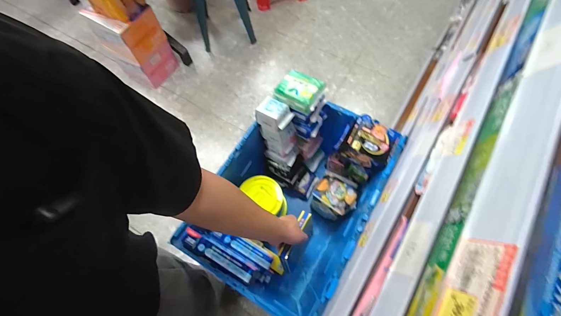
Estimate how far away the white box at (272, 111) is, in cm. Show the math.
Edge pixels: (260, 103), (286, 126)
Actual size ≈ 10.2 cm
Size in the image = √((286 − 260)² + (126 − 103)²) = 35 px
Focal length ≈ 270 px
Depth = focal length × actual size ÷ size in the image = 270 × 10.2 ÷ 35 = 78.7 cm
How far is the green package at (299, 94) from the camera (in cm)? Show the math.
Edge pixels: (277, 84), (319, 101)
Actual size ≈ 12.9 cm
Size in the image = √((319 − 277)² + (101 − 84)²) = 45 px
Depth = focal length × actual size ÷ size in the image = 270 × 12.9 ÷ 45 = 77.4 cm
